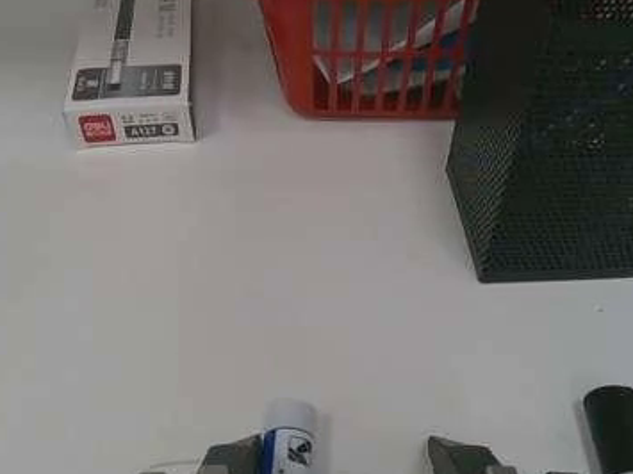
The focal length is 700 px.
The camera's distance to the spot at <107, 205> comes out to thirty-one centimetres.
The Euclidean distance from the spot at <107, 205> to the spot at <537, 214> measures eighteen centimetres.
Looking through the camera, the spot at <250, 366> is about twenty-five centimetres away.
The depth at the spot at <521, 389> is twenty-four centimetres.
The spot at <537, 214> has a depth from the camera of twenty-five centimetres.
